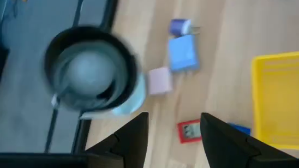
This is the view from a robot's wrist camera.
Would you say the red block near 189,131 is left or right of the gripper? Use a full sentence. From the hand's current position, the red block near 189,131 is to the right.
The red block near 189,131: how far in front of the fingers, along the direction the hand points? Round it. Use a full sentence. For the fingertips to be even with the red block near 189,131, the arm must advance 6 inches.
